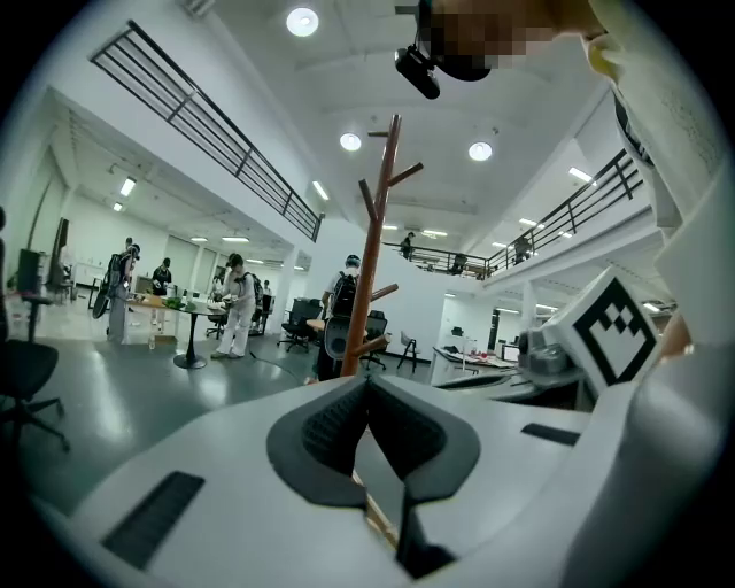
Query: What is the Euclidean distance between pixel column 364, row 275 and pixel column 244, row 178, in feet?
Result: 13.4
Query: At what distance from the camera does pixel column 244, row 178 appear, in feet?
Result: 8.7
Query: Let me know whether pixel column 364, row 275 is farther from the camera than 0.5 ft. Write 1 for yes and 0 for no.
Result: 1
